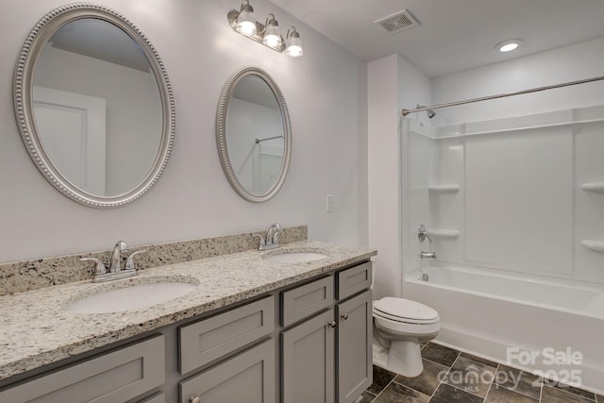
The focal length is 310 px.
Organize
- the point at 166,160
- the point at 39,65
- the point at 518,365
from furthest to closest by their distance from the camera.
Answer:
the point at 518,365, the point at 166,160, the point at 39,65

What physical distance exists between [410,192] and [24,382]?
2.68 m

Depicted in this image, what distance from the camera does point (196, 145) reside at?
4.97 feet

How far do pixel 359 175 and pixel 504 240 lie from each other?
1.50 metres

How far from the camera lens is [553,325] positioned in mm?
1998

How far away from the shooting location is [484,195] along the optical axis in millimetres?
2912

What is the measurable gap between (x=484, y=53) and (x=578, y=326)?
217 centimetres

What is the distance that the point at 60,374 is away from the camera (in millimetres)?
675

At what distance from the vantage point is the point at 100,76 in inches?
47.8

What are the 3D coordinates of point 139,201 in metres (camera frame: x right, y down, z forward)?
(-0.70, 0.00, 1.32)

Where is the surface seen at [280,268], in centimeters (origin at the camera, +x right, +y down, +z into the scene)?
(-9, 29, 133)

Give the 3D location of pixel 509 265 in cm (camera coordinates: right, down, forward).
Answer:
(189, 58, 279)

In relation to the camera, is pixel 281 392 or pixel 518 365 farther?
pixel 518 365

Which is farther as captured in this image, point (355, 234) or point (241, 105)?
point (355, 234)

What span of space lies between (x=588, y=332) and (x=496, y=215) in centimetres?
118

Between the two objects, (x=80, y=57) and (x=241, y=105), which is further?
(x=241, y=105)

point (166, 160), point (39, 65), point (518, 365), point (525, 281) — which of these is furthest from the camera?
point (525, 281)

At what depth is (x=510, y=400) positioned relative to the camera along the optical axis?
69.6 inches

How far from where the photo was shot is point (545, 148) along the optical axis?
2604 mm

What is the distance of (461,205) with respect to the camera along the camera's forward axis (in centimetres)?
305

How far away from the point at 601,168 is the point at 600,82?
2.26ft

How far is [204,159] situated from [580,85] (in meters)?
3.03

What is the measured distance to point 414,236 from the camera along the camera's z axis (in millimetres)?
2854
